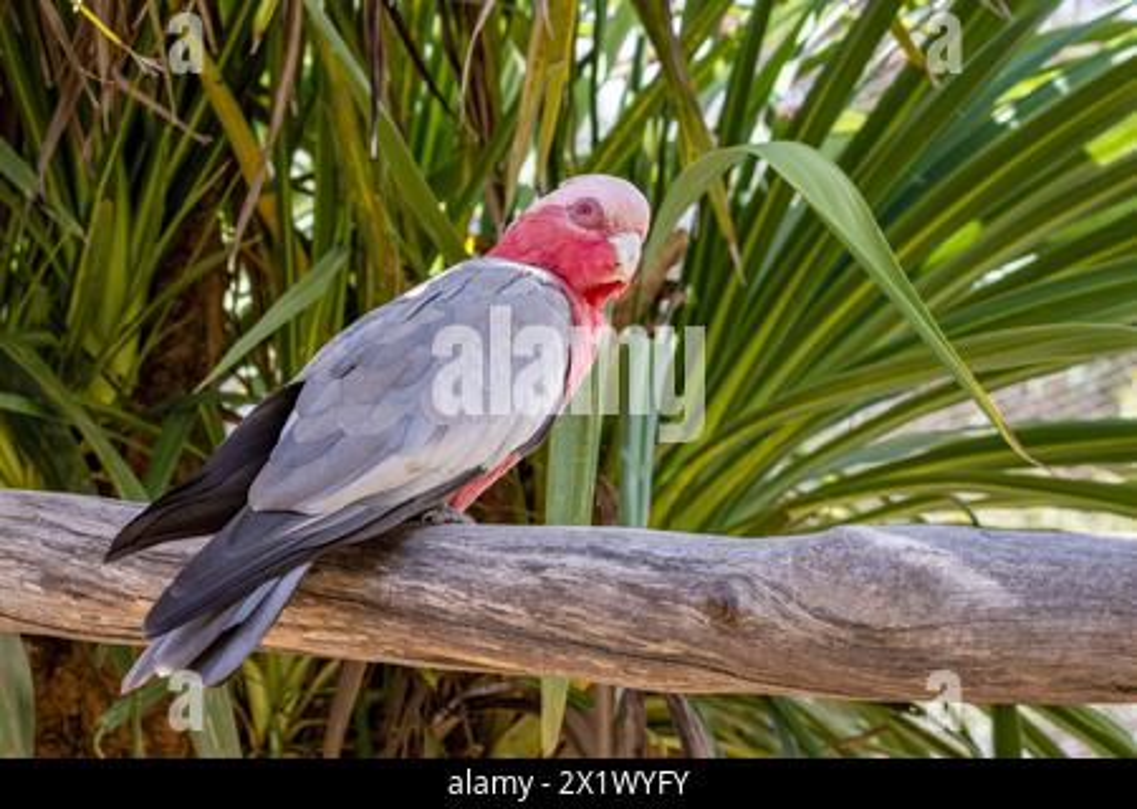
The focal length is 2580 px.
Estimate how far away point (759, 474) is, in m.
1.72
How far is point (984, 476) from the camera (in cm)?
167.5
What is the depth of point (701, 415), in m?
1.67
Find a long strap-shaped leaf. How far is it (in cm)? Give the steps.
Location: (847, 228)
Edges: (711, 152), (1029, 456)
Size in pixels = √((1029 − 711)² + (456 − 152)²) = 440 px
True size ≈ 21.6 cm
Depth = focal length × true size / size in pixels = 2580 × 21.6 / 440 = 126.7 cm
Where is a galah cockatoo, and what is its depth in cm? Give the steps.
Location: (385, 423)
Edges: (122, 686), (643, 200)
Size in pixels = √((643 − 122)² + (686 − 200)²) = 712 px
True size ≈ 34.1 cm
Depth = focal length × true size / size in pixels = 2580 × 34.1 / 712 = 123.6 cm
